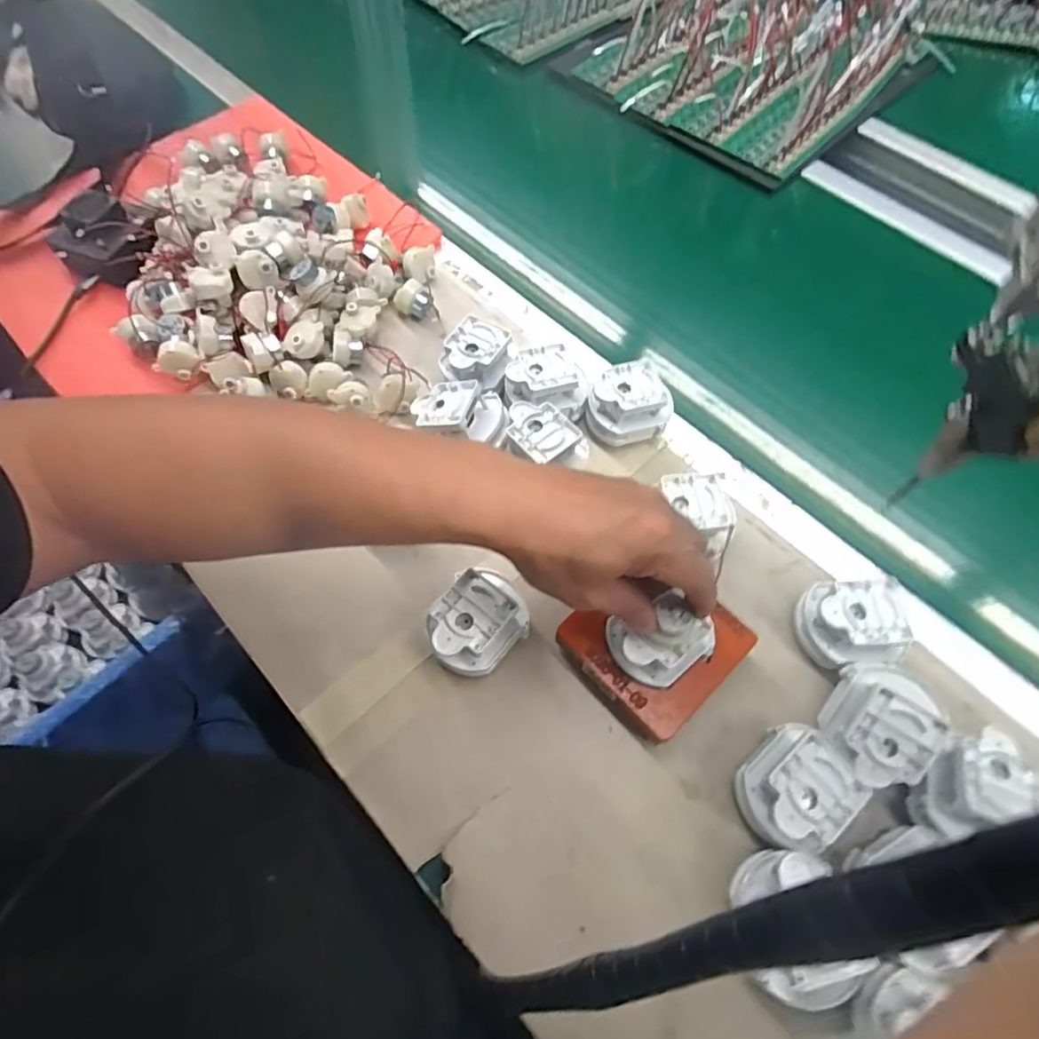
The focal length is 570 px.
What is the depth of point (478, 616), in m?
0.364
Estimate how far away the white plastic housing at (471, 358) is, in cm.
48.9
